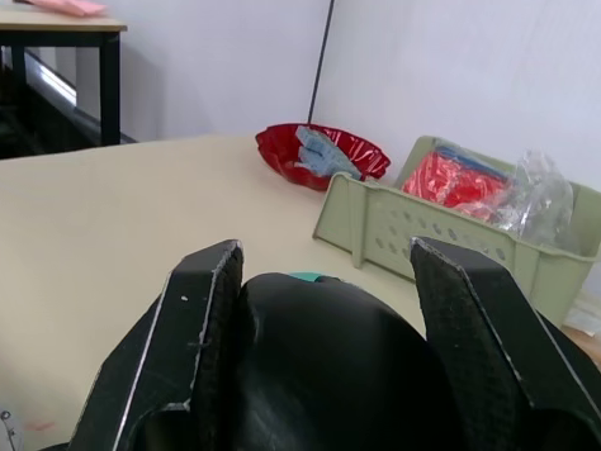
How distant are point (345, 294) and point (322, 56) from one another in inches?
40.52

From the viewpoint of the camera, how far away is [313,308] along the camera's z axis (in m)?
0.081

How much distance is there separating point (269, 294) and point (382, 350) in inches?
0.80

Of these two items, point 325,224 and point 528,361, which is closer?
point 528,361

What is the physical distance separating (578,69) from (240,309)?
778 mm

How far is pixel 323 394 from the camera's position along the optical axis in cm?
6.8

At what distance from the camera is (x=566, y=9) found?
70.7cm

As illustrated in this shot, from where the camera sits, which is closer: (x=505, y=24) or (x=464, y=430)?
(x=464, y=430)

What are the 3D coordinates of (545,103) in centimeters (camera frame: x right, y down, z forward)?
(36.2, -18.0, 74.2)

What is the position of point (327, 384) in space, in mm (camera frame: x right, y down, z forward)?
(4, 22, 70)

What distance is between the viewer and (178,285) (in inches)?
2.87

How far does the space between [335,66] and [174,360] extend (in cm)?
102.7

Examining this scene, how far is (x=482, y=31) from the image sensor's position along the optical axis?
796 mm

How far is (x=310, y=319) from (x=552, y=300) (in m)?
0.498

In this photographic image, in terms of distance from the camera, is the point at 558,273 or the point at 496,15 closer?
the point at 558,273

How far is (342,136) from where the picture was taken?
0.905m

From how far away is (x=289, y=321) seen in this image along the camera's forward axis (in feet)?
0.256

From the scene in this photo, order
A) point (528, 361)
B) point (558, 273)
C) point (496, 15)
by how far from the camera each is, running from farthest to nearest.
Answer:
point (496, 15), point (558, 273), point (528, 361)

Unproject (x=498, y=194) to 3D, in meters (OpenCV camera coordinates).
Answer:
(0.255, -0.039, 0.646)

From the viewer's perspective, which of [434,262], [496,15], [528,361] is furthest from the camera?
[496,15]

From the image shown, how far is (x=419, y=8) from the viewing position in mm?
867

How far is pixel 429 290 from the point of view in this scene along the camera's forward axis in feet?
0.289

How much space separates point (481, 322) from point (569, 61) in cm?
77.9
